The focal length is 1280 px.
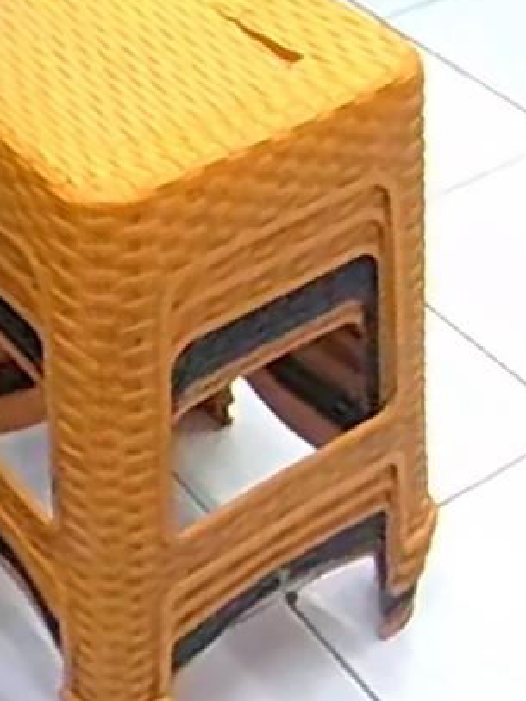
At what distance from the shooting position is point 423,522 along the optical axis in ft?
3.718

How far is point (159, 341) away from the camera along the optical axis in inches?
31.82

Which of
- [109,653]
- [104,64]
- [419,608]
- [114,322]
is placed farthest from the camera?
[419,608]

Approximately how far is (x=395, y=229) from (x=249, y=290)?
0.106 meters

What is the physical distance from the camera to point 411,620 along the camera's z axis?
1.250 meters

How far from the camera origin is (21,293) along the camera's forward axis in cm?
82.3

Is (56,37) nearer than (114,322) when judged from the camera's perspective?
No

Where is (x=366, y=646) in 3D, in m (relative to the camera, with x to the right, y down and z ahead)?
(0.101, 0.290, 1.262)

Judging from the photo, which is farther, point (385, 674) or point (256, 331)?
point (385, 674)

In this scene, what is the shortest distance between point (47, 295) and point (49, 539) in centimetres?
21.7

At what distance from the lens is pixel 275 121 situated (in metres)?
0.796

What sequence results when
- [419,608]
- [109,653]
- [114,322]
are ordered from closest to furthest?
[114,322] < [109,653] < [419,608]

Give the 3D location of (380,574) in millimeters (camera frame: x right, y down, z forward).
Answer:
(106, 203, 1171)

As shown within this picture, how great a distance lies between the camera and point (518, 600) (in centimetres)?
129.4

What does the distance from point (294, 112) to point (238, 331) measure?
15.7cm

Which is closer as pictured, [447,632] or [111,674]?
[111,674]

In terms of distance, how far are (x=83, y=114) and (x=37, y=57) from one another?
0.073m

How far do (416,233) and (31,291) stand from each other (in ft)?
0.846

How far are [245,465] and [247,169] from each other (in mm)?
629

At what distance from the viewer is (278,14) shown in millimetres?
893

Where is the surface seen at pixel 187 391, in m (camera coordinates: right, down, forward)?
(-0.052, 0.028, 0.875)

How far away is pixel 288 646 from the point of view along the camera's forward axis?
1.226 metres

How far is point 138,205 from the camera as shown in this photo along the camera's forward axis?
2.382 ft
